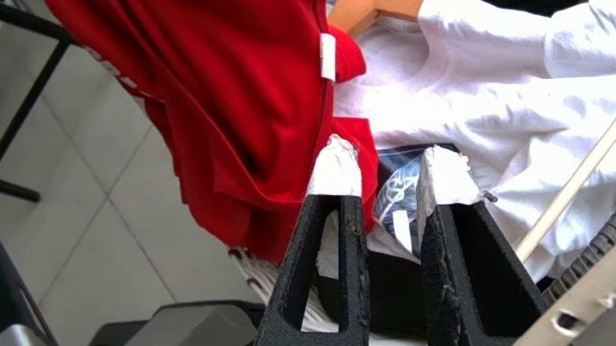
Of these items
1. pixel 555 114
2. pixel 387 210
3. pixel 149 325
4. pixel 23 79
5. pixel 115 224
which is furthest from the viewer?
pixel 23 79

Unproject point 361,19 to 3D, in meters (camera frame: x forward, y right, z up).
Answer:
(0.449, 0.043, 0.123)

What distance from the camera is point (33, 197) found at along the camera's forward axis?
132.4 centimetres

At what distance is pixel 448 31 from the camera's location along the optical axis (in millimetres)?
388

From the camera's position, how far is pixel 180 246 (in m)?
1.017

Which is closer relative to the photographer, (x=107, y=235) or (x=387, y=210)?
(x=387, y=210)

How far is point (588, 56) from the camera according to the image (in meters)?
0.317

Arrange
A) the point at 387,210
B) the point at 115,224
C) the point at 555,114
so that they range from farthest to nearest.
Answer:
the point at 115,224 → the point at 387,210 → the point at 555,114

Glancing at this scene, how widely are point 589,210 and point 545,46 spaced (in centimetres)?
10.5

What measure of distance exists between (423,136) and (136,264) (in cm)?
83.8

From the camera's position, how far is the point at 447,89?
410mm

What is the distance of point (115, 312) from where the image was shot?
3.617 ft

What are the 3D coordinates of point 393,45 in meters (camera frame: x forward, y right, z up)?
(0.463, 0.071, 0.106)

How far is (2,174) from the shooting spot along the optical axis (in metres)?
1.476

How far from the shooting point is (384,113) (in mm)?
419

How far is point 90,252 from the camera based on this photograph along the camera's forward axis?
3.880 ft

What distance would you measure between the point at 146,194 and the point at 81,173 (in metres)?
0.241

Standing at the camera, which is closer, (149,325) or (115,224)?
(149,325)

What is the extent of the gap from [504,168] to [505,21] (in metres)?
0.096

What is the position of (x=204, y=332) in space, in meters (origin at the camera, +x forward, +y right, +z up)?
(0.605, -0.110, -0.173)

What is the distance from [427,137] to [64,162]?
1.123 metres

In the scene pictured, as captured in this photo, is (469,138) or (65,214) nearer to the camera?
(469,138)

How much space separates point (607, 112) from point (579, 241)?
7.5 cm
